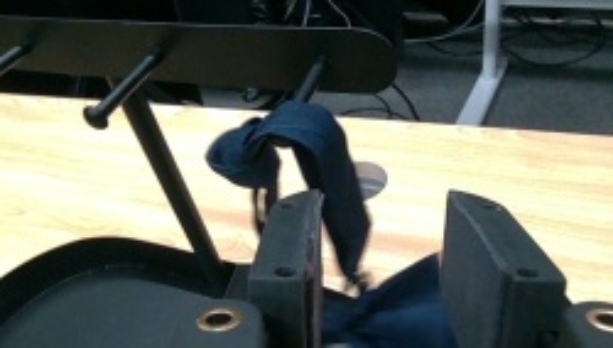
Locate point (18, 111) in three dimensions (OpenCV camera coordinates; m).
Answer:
(-0.324, -0.069, 0.628)

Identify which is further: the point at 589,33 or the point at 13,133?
the point at 589,33

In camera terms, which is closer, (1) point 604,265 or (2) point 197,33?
(2) point 197,33

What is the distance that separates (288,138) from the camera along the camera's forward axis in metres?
0.15

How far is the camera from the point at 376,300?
0.647 ft

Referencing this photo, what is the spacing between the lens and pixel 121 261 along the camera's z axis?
15.03 inches

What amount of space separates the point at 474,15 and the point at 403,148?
5.072 feet

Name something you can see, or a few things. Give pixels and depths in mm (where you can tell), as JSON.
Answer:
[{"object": "bow tie", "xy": [398, 334]}, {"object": "rack", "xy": [128, 45], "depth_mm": 210}]

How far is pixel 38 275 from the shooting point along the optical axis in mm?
373

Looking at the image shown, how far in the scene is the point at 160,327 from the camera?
0.34 meters

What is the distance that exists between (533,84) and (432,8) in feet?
1.83

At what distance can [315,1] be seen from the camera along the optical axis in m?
1.87

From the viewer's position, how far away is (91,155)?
521 millimetres

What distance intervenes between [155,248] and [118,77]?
6.17 inches

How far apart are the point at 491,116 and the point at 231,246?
4.079ft

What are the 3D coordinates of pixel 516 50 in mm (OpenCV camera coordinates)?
(683, -401, 1726)

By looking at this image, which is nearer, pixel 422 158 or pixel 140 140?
pixel 140 140

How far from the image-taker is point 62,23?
0.708 feet
